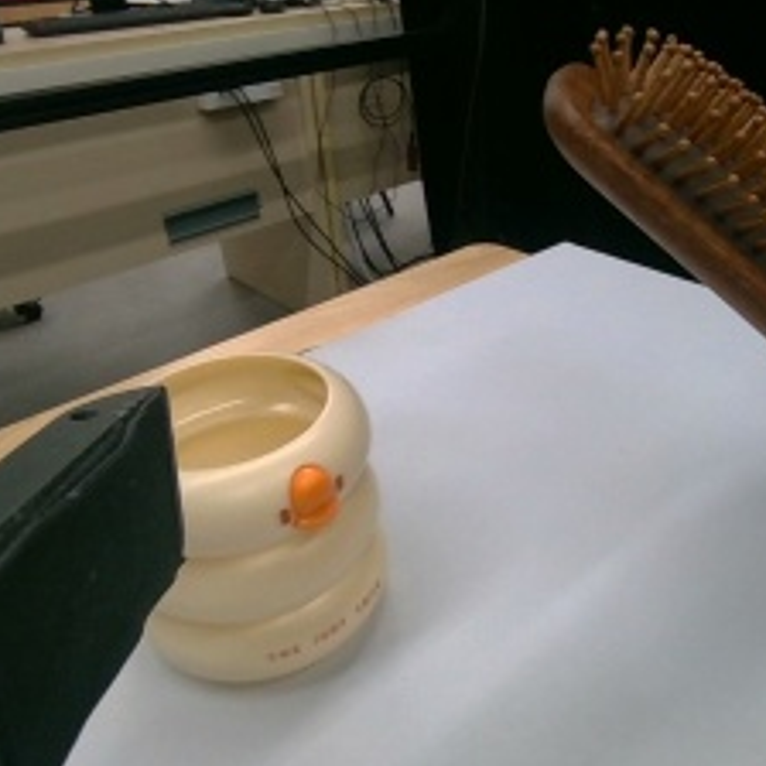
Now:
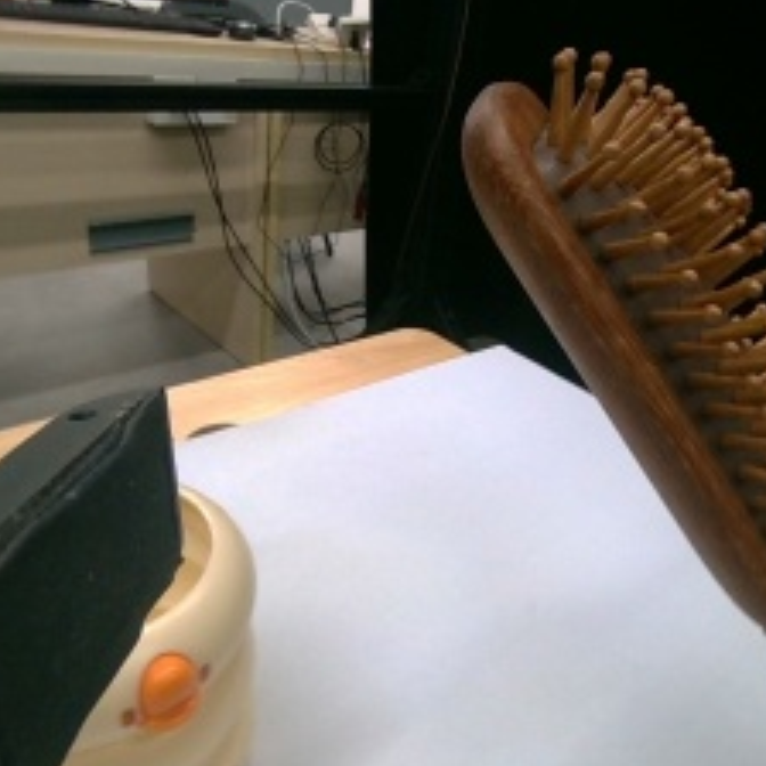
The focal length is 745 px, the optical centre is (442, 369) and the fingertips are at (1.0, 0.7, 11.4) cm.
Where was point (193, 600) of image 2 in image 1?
[317, 431]
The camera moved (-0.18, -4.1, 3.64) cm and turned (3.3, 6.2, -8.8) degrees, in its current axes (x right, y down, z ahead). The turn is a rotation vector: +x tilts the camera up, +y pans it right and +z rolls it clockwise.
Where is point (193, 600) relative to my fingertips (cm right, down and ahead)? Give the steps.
Same point in image 1: (317, 431)
Lens distortion: small
With the camera's turn undone = (317, 431) rotated by (-3.3, -6.2, 8.8) degrees = (220, 450)
Parallax in y = 450 - 600 = -150 px
Pixels from centre = 450 - 369 = 81 px
Depth = (focal length · move down - pixels from centre · move ahead) / parallax = (745 · (-4.1) - 81 · 3.64) / (-150) = (-3054.5 - 294.84) / (-150) = -3349.34 / (-150) = 22.3 cm
Right of the camera = (x - centre x) · depth / focal length = (193 - 442) · 22.3 / 745 = -7.5 cm
Down from the camera = (y - centre y) · depth / focal length = (600 - 369) · 22.3 / 745 = 6.9 cm
Offset = (right, down, depth) - fingertips = (-7.5, 6.9, 22.3) - (1.0, 0.7, 11.4) = (-8.5, 6.2, 10.9) cm
Between the fingers? no
